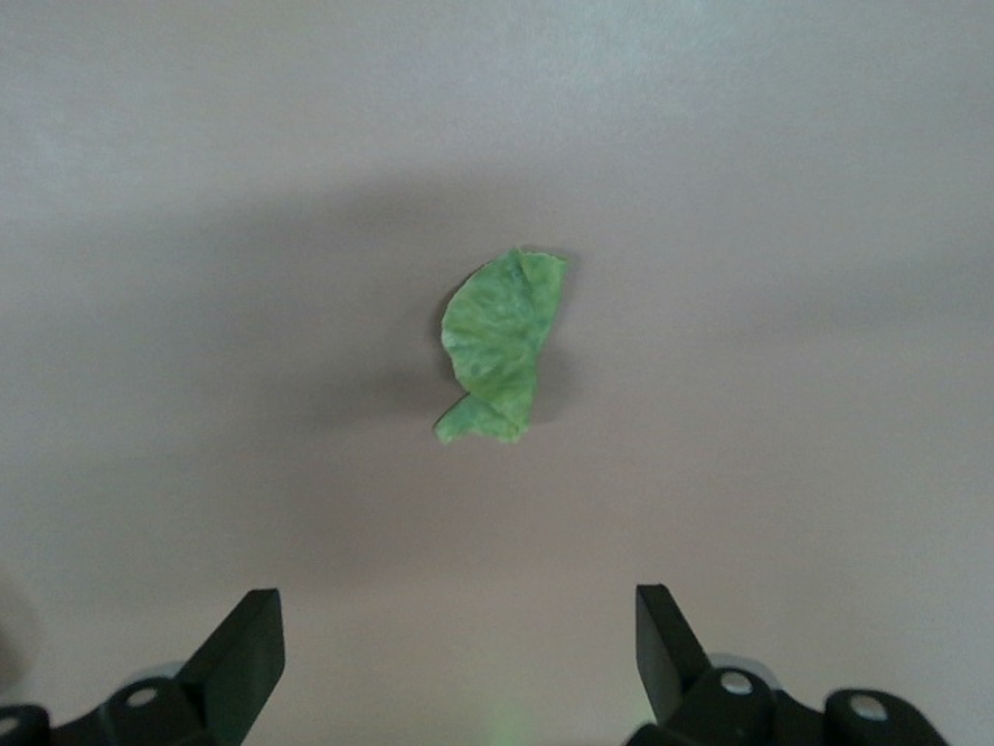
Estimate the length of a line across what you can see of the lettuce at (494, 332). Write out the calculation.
Actual size ≈ 12.6 cm
Opposite edges: (469, 432), (516, 249)
Size in pixels = √((516 − 469)² + (432 − 249)²) = 189 px
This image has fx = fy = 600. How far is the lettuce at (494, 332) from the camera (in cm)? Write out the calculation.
Depth = focal length × actual size ÷ size in pixels = 600 × 12.6 ÷ 189 = 40.0 cm
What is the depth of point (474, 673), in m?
0.51
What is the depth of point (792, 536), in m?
0.45
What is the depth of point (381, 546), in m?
0.45
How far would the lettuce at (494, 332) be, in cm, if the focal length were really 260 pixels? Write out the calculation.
Depth = focal length × actual size ÷ size in pixels = 260 × 12.6 ÷ 189 = 17.3 cm
